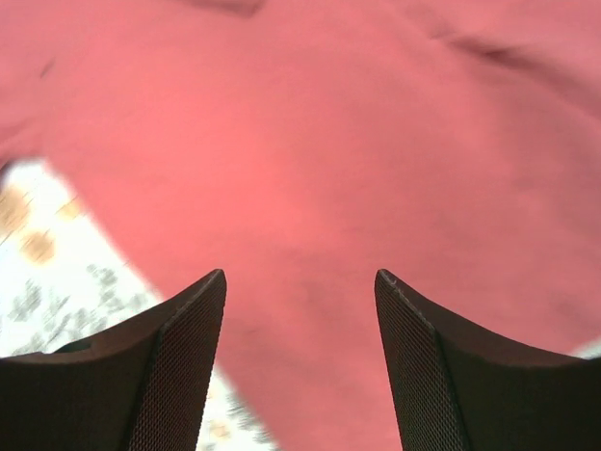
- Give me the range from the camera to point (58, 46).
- ~323 millimeters.
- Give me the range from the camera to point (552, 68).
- ~266 millimeters.
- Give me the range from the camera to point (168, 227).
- ~298 millimeters.
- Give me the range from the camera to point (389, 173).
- ~295 millimeters.
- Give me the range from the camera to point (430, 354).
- ~86 millimeters.
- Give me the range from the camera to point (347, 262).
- ~288 millimeters.
